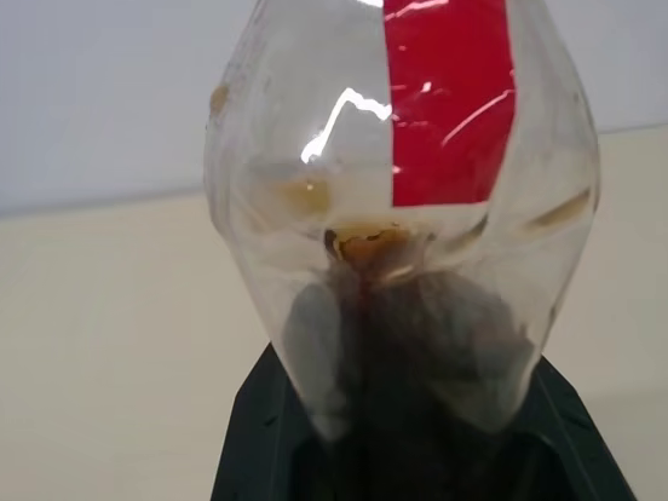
The camera is separated from the point at (558,418) by 0.068 m.
In camera coordinates, the point at (565,465) has a depth of 0.061 m.
Measured point to point, the point at (241,462) and the point at (311,426) are 0.011 m apart.
The distance between the lens and the point at (241,462) is 0.061 m.
